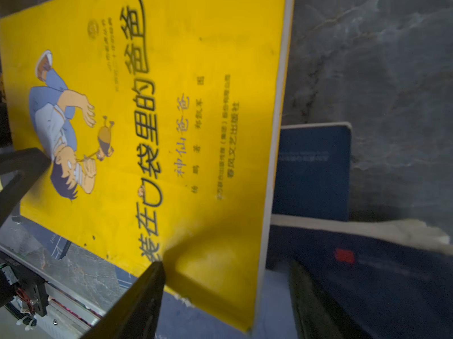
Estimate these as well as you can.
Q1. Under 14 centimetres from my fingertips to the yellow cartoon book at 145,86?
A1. yep

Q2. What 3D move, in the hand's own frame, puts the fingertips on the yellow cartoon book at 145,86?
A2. left by 3.8 centimetres / up by 7.7 centimetres / forward by 3.6 centimetres

